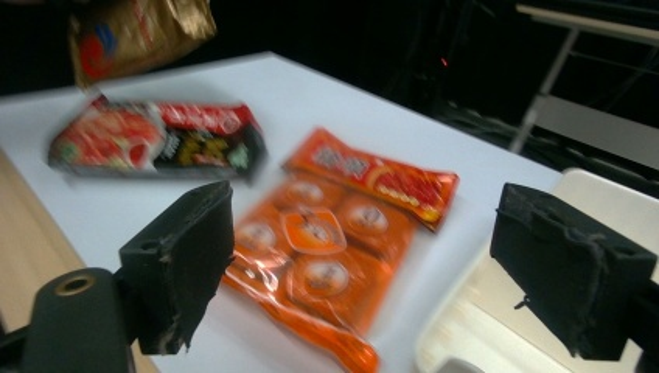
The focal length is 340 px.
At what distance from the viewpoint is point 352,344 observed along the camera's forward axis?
0.214 metres

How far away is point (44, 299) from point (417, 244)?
0.299 meters

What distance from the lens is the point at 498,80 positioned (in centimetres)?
200.2

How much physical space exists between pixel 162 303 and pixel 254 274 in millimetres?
189

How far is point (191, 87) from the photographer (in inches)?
21.71

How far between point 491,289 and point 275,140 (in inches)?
12.13

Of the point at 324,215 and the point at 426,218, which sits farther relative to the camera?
the point at 426,218

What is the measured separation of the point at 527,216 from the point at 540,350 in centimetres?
22.0

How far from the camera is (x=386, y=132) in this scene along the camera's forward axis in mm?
501

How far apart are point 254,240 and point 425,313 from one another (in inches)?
5.73

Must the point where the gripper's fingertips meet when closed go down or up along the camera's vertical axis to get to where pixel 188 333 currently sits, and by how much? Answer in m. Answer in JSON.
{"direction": "down", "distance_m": 0.023}

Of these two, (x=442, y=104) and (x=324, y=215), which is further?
(x=442, y=104)

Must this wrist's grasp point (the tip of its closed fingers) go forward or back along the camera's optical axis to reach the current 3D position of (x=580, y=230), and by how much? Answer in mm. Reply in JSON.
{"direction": "back", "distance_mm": 44}

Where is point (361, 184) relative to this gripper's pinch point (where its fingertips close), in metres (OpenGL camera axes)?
(0.028, 0.012, -0.260)

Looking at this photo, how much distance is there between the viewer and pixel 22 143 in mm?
377

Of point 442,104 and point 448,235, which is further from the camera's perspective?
point 442,104

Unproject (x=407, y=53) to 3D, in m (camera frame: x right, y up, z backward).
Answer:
(0.363, 0.606, -1.526)

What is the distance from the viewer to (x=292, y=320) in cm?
22.3

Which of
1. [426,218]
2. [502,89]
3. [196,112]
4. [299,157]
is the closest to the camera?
[426,218]

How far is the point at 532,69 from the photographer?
73.12 inches

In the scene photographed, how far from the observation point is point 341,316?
0.750 ft

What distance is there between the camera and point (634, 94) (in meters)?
1.470

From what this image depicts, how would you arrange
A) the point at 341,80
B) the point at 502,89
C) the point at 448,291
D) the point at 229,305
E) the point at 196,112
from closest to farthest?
1. the point at 229,305
2. the point at 448,291
3. the point at 196,112
4. the point at 341,80
5. the point at 502,89

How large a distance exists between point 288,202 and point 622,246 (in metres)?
0.268

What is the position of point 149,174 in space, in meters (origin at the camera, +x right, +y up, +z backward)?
(-0.180, 0.013, -0.339)

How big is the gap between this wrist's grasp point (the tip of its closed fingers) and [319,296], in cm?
14.3

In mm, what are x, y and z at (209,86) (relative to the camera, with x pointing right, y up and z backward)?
(-199, 169, -564)
